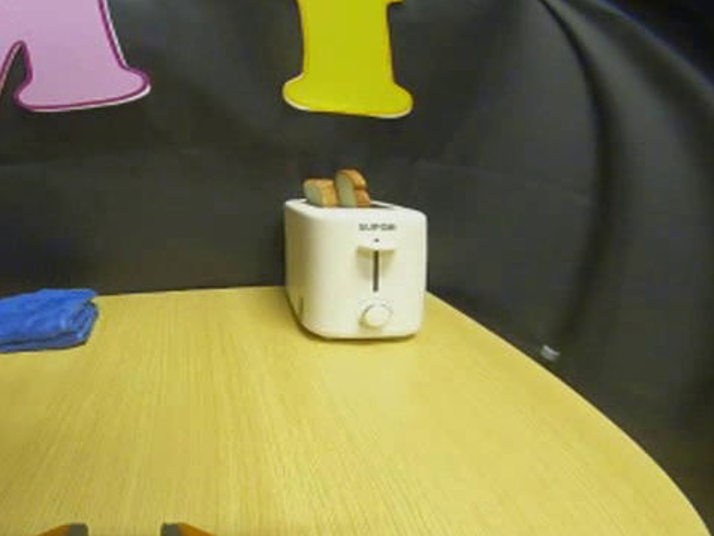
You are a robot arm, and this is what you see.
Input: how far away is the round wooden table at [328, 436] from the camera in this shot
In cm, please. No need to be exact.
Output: 29
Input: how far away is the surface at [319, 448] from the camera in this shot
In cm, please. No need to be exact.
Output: 28
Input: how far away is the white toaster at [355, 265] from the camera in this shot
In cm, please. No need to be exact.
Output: 45
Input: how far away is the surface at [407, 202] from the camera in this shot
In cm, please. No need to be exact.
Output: 66
